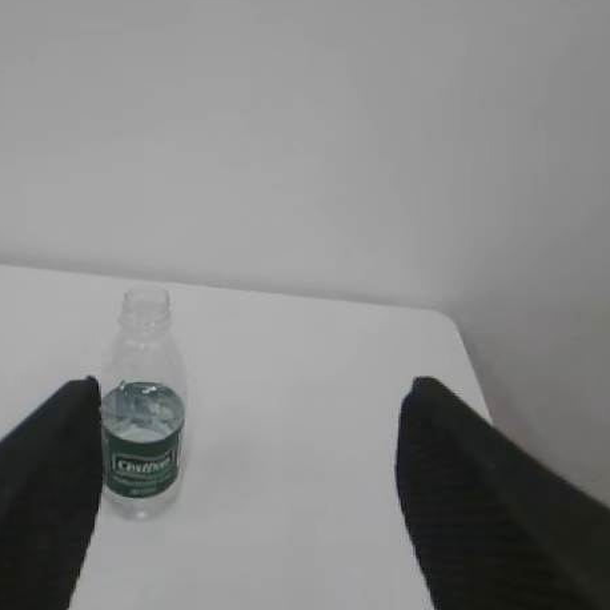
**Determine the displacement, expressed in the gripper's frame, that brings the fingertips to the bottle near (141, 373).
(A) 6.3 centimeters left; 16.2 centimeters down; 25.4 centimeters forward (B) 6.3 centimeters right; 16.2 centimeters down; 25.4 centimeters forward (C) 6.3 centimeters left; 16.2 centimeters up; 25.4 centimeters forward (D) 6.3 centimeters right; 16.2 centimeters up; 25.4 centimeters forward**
A

